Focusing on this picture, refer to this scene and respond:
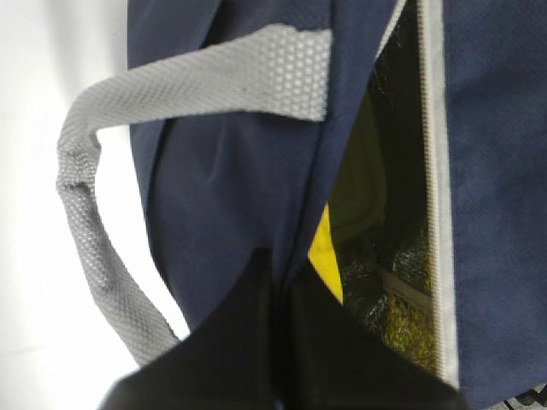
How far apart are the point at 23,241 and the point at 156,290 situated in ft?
0.34

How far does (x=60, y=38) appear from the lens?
0.30 m

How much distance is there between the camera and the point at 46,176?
30.9 centimetres

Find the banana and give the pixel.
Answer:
(326,260)

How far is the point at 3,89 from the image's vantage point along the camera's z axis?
0.969 ft

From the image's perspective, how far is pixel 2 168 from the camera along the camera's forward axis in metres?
0.30

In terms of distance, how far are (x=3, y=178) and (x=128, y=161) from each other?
0.09m

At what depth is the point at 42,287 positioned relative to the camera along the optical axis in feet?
1.05

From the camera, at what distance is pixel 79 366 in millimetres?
334

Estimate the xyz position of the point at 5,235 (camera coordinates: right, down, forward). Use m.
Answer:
(-0.196, 0.032, 0.310)

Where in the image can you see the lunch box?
[363, 189]

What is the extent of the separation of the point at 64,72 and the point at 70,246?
5.02 inches

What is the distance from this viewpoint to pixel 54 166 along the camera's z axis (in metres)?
0.31

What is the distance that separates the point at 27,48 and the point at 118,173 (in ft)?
0.34

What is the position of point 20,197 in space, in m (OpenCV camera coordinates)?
(-0.184, 0.005, 0.308)

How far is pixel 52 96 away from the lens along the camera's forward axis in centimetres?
30.1
